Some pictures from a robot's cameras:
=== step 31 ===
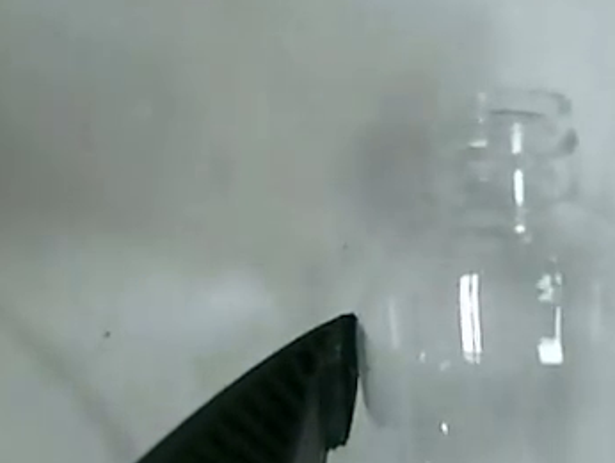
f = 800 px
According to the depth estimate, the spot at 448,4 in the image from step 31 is 12 cm from the camera.
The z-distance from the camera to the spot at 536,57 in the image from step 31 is 12 cm.
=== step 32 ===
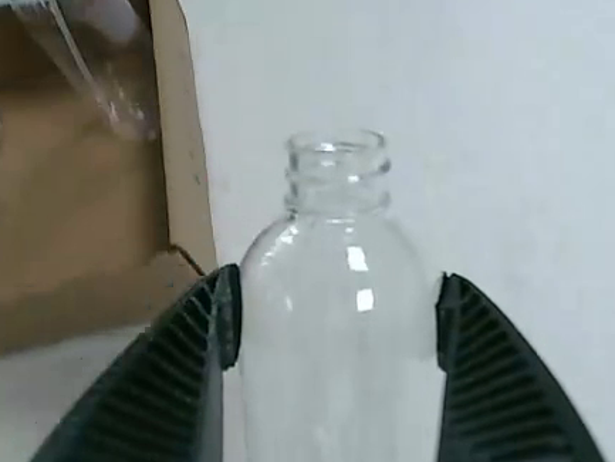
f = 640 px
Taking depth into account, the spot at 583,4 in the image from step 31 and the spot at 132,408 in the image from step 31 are 11 cm apart.
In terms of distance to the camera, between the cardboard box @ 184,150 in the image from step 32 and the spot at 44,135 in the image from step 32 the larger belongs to the spot at 44,135 in the image from step 32.
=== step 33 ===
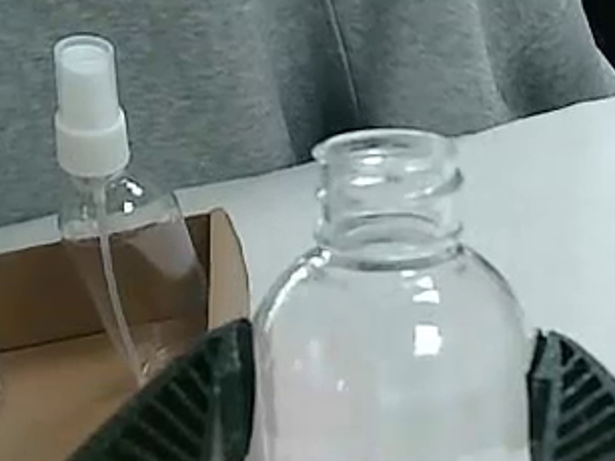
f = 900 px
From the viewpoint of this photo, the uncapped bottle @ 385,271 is 13 cm away.
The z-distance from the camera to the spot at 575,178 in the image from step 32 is 29 cm.
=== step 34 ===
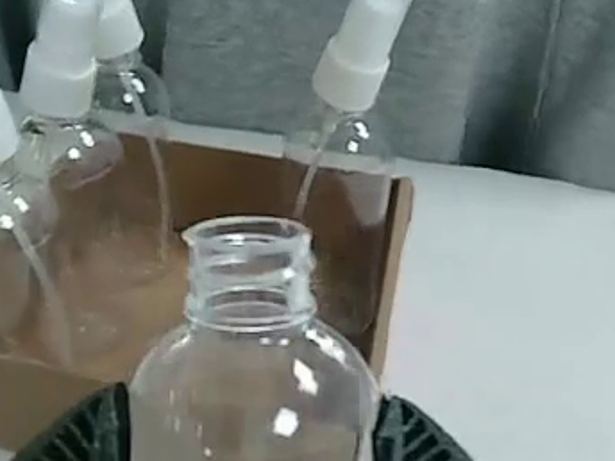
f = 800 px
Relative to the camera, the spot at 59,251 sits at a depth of 27 cm.
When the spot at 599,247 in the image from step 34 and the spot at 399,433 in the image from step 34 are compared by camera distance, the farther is the spot at 599,247 in the image from step 34.
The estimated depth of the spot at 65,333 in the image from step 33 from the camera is 41 cm.
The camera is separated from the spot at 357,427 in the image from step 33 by 13 cm.
